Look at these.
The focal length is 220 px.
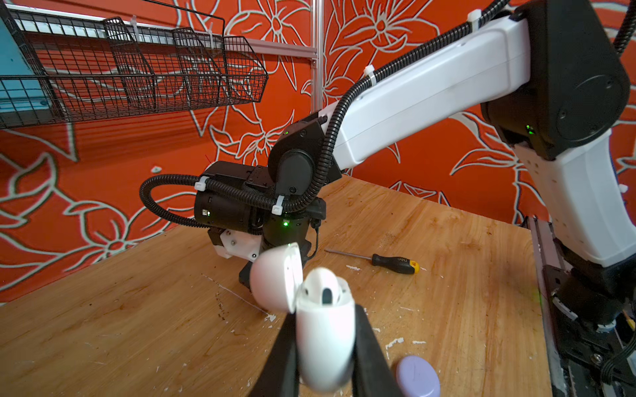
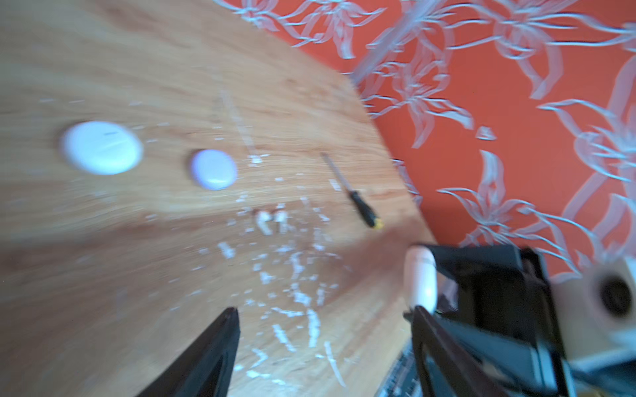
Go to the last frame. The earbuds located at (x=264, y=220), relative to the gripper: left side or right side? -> Should be left.
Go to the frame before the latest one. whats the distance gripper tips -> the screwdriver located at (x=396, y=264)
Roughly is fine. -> The gap is 374 mm.
